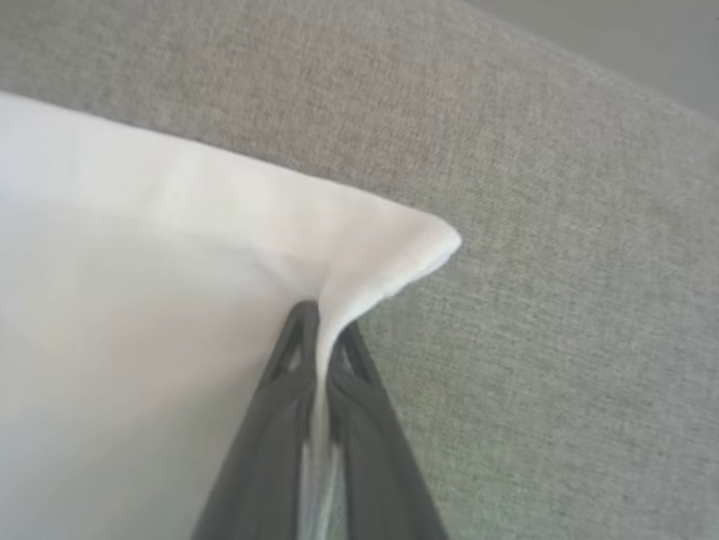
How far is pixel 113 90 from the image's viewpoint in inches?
3.51

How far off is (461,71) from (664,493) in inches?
4.63

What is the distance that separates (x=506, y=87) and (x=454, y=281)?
0.05 meters

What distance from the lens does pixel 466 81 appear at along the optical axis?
0.11m

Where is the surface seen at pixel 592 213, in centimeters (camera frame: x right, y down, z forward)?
(5.8, -1.4, 11.6)

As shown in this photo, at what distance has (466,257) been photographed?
106 millimetres

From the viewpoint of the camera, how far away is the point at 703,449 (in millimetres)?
120

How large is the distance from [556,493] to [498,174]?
77 millimetres

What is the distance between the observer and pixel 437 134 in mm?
109

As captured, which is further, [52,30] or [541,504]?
[541,504]

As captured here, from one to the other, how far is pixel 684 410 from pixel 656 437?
0.035 feet

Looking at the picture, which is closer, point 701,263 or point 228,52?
point 228,52

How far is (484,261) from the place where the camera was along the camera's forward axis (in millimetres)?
108

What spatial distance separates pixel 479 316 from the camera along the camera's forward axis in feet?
0.35

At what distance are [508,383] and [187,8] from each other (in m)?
0.11

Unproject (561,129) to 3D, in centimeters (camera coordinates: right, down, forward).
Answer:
(5.1, -3.5, 11.7)

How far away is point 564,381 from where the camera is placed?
0.11m

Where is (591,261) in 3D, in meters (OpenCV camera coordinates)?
(0.056, -0.002, 0.113)

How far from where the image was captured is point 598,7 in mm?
473

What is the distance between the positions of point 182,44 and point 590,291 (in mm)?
112
